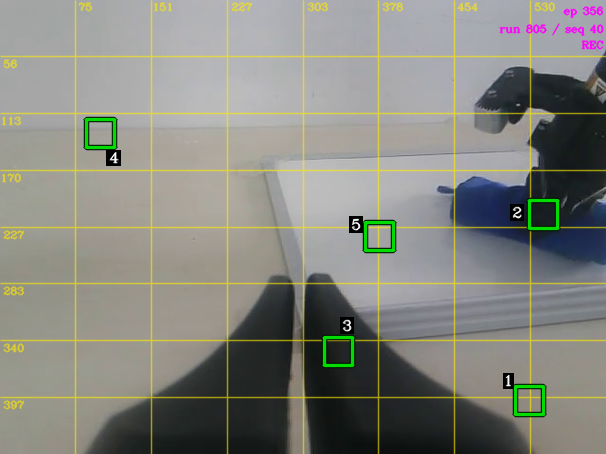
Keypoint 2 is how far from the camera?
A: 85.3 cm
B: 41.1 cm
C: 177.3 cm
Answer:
B
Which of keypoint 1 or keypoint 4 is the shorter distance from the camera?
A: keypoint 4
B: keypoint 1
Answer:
B
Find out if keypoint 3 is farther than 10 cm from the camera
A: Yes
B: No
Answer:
B
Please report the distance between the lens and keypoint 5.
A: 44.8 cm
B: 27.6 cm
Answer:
A
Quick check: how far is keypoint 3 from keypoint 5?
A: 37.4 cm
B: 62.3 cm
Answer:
A
